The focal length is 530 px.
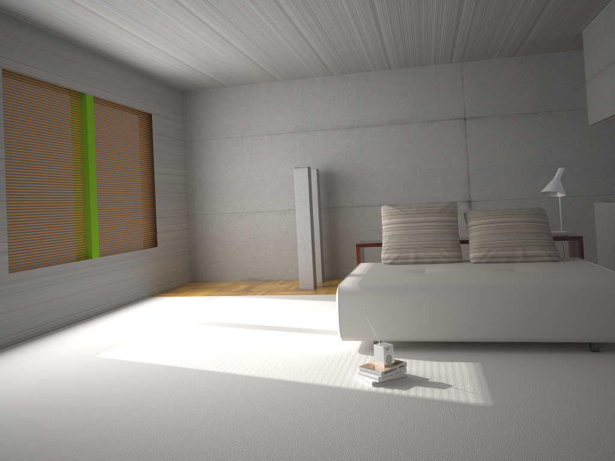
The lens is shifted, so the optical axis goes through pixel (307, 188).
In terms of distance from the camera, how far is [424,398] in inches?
122

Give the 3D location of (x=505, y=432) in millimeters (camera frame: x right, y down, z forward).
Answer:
(973, 1198, 2602)

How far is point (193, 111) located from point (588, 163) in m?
6.04

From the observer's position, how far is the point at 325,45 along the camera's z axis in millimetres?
6664

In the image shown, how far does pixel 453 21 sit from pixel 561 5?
111 cm

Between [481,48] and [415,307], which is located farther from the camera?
[481,48]

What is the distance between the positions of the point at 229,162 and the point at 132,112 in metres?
1.81

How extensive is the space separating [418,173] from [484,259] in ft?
10.0

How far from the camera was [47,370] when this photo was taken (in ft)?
13.3

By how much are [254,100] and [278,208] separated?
69.9 inches

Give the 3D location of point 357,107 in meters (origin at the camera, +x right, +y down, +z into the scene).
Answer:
(0.77, -1.24, 8.15)

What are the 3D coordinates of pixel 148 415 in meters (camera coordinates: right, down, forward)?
(-0.92, 1.31, 3.06)

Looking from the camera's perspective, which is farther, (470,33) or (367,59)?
(367,59)

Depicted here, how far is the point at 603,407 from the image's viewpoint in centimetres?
284

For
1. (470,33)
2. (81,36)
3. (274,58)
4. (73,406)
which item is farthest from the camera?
(274,58)

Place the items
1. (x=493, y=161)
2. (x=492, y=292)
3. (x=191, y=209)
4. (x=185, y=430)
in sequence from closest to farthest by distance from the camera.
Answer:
(x=185, y=430) < (x=492, y=292) < (x=493, y=161) < (x=191, y=209)

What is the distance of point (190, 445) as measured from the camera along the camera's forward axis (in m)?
2.63

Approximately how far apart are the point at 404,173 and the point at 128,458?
611 cm

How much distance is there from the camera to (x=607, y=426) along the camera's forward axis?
8.57 ft

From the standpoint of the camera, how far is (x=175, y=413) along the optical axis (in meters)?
3.07

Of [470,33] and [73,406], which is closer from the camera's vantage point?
[73,406]

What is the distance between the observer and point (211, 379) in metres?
3.65

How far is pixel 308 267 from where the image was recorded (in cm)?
730
